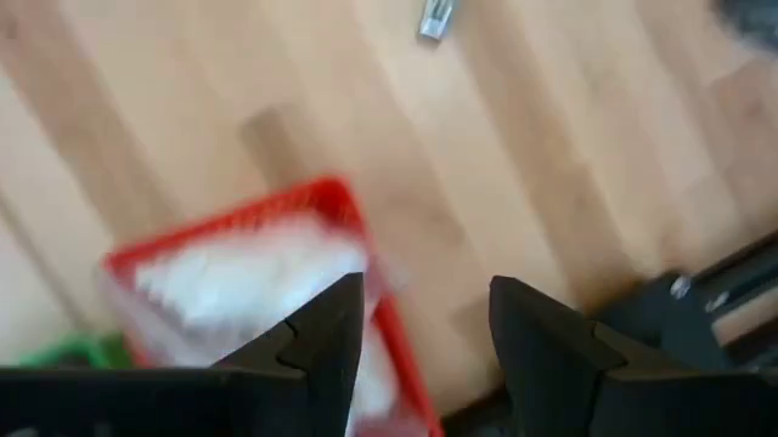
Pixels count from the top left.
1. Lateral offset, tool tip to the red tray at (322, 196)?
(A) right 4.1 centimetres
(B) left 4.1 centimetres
B
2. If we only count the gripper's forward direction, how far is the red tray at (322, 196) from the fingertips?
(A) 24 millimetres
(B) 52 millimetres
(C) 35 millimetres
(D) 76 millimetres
D
